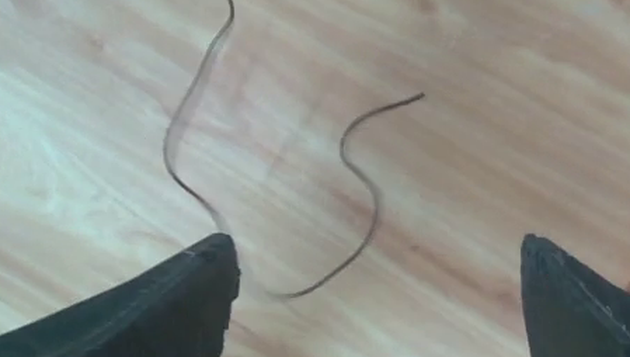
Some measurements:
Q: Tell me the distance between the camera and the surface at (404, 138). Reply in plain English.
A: About 0.314 m.
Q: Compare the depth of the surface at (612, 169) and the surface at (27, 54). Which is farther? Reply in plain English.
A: The surface at (27, 54) is farther.
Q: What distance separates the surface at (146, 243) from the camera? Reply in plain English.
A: It's roughly 0.352 m from the lens.
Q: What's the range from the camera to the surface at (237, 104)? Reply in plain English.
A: I'd estimate 0.334 m.
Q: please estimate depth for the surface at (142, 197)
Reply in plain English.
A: Roughly 0.350 m from the viewpoint.
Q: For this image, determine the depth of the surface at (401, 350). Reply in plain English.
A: I'd estimate 0.321 m.
